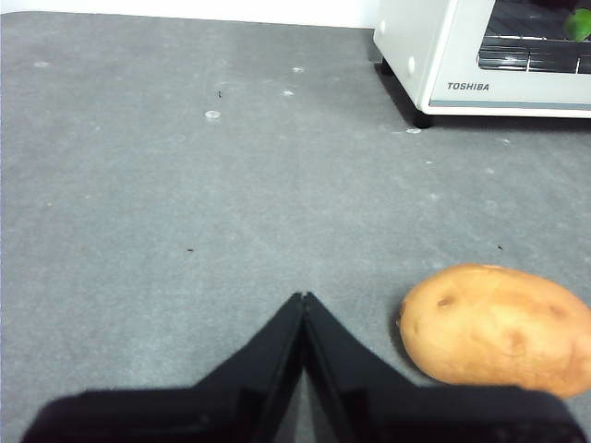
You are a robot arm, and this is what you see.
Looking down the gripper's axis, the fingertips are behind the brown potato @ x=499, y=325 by 5.1 cm.
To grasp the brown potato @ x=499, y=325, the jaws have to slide right.
